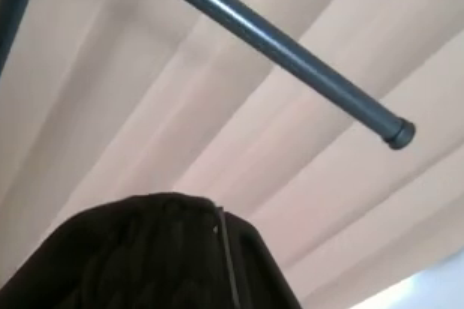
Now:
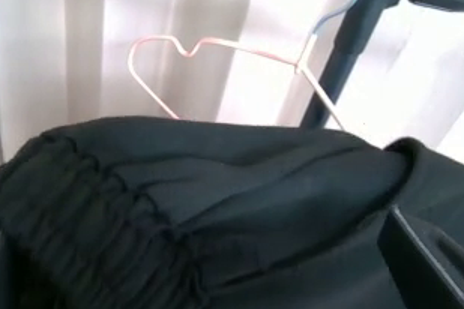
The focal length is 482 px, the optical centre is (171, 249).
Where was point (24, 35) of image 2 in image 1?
out of view
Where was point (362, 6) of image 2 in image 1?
out of view
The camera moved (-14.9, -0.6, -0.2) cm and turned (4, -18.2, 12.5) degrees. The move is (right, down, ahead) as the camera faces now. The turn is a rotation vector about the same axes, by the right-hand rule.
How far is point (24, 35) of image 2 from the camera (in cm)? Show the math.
Same point in image 1: out of view, so can't triangulate
Estimated depth: about 75.7 cm
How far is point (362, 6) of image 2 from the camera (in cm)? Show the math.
Same point in image 1: out of view, so can't triangulate
Estimated depth: about 32.1 cm
